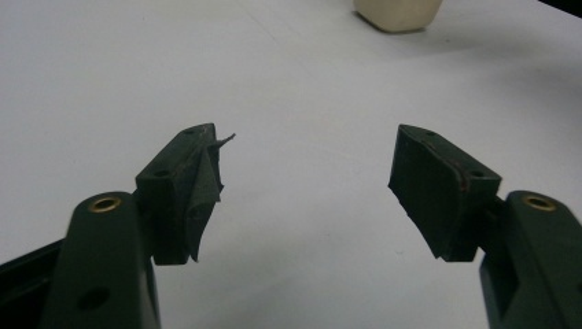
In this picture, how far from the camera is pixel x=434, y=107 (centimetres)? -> 24.7 centimetres
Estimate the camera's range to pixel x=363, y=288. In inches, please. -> 5.3 inches
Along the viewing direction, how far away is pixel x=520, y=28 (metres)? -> 0.409 metres
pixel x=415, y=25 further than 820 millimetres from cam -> no
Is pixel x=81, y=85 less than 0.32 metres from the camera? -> yes
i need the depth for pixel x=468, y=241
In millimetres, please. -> 81 millimetres
